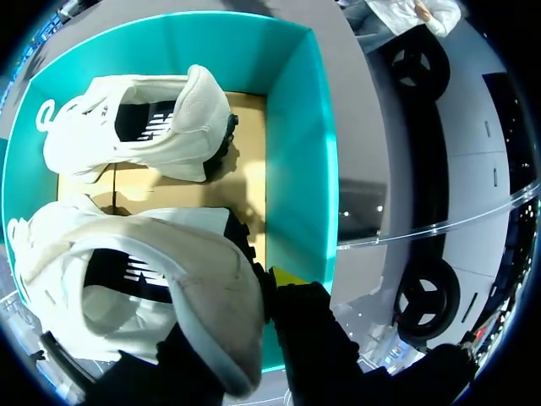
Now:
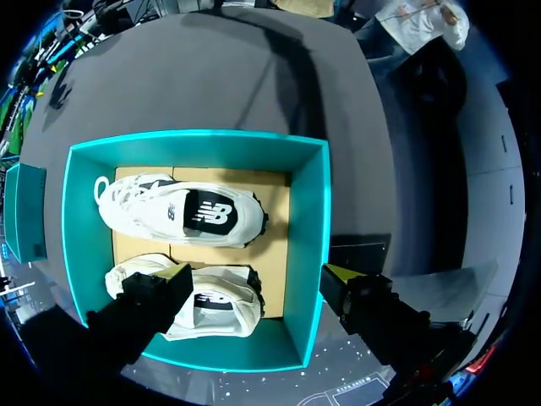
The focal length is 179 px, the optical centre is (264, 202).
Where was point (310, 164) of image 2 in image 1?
[293, 61]
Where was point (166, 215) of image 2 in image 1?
[101, 114]
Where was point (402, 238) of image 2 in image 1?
[398, 193]
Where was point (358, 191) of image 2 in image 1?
[347, 130]
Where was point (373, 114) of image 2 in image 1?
[356, 64]
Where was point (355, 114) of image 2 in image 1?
[338, 59]
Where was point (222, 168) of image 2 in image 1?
hidden
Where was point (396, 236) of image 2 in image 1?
[392, 190]
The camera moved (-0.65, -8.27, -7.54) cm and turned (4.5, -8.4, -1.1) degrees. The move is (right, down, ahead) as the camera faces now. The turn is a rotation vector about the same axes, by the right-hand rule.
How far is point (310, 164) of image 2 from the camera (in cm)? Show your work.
Same point in image 1: (293, 61)
Lens distortion: too large to triangulate
Depth by eye ≈ 21.7 cm
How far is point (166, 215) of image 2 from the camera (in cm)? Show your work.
Same point in image 1: (101, 114)
Lens distortion: too large to triangulate
Depth by eye ≈ 18.6 cm
